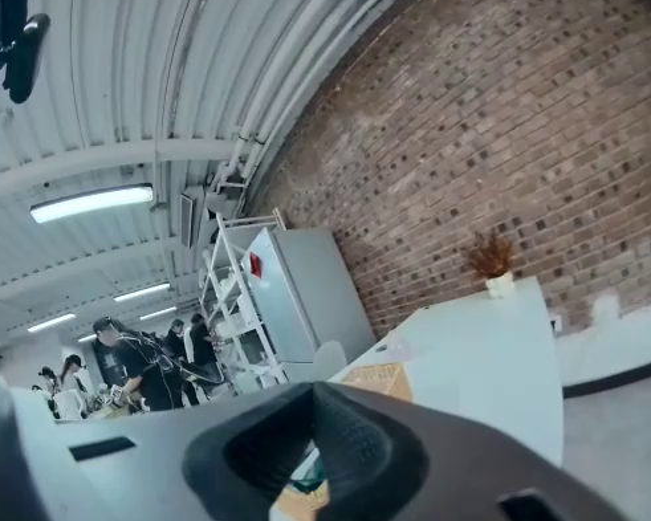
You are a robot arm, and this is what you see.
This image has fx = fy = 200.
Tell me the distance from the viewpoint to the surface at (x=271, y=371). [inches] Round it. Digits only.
57
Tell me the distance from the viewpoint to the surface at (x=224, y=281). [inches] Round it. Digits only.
79
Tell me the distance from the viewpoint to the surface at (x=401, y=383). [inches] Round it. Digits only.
13
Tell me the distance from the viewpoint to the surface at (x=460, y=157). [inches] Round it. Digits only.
35
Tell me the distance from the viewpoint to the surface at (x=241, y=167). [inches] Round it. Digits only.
79
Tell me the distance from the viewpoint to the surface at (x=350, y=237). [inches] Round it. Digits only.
59
